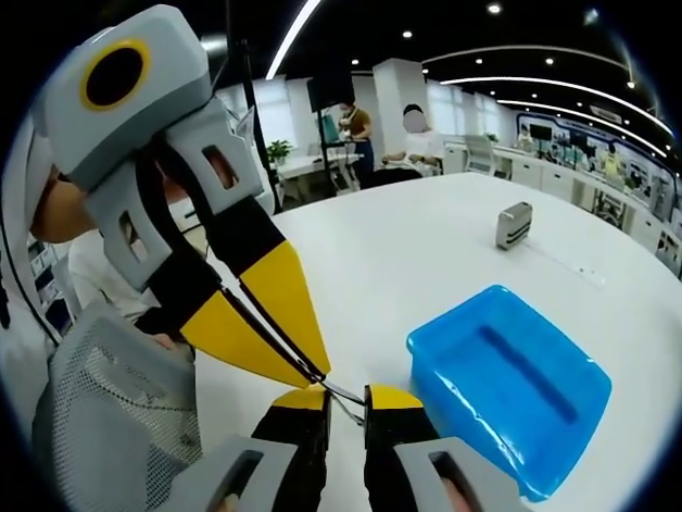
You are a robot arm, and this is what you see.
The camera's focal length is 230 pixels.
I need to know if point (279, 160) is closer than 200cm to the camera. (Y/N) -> N
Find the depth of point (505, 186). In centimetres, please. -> I'd say 70.3cm.
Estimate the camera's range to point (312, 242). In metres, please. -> Roughly 0.460m from the viewpoint.
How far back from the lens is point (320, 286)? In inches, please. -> Roughly 12.9in.
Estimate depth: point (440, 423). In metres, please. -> It's about 0.134m away.
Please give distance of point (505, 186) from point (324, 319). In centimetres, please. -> Around 87.3cm.
